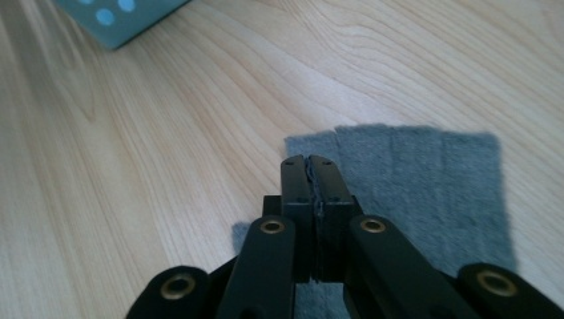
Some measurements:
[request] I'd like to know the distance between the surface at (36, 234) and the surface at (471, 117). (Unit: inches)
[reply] Approximately 8.9 in.
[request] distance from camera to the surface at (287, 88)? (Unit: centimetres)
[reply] The camera is 15.6 cm from the surface at (287, 88).
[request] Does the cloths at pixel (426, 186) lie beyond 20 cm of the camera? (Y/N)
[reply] N
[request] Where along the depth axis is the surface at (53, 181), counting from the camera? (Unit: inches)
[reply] 6.3 in from the camera.
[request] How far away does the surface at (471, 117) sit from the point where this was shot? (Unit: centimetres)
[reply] Its depth is about 13.4 cm.
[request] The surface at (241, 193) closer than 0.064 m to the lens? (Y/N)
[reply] N
